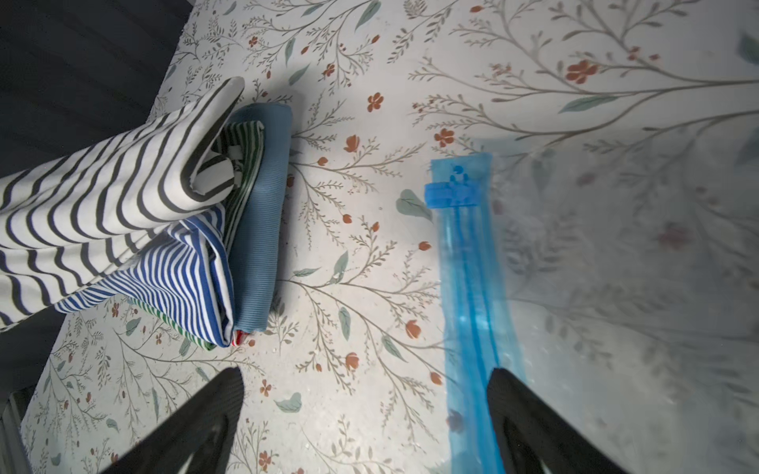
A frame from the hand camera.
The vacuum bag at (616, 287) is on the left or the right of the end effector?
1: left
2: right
2
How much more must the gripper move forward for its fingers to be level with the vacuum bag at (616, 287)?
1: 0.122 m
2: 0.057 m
2
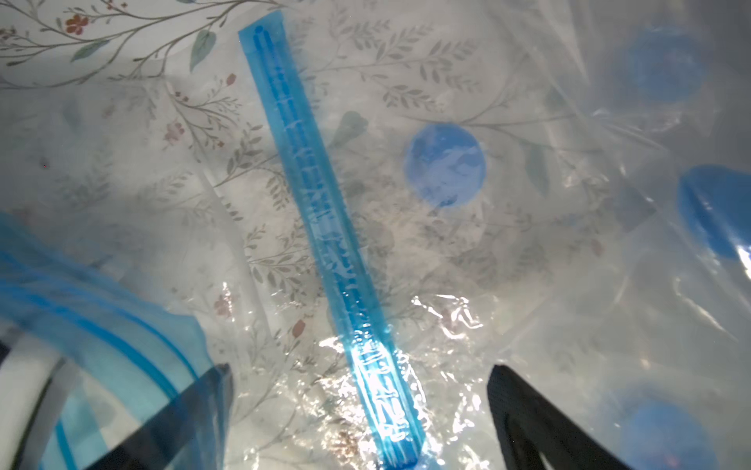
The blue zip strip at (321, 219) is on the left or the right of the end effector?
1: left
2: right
1
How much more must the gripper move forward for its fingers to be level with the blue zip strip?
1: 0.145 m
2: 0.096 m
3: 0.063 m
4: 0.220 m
2
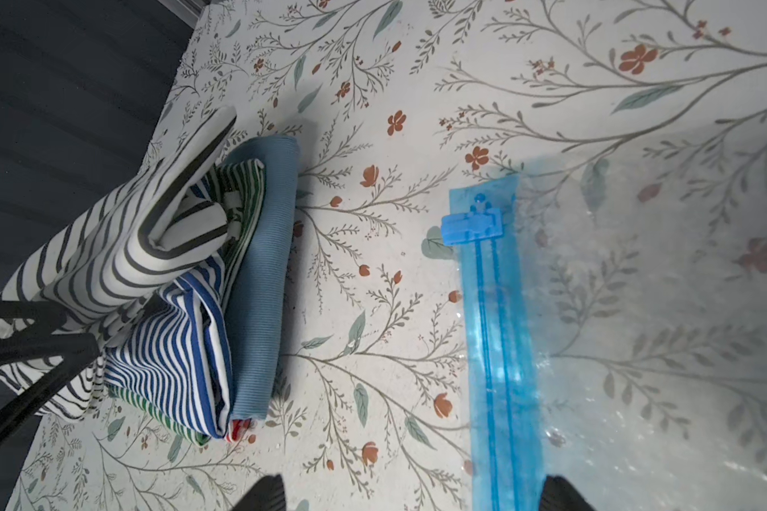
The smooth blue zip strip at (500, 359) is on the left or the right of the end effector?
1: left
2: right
2
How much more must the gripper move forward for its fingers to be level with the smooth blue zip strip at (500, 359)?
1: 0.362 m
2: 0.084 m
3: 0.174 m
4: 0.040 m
2
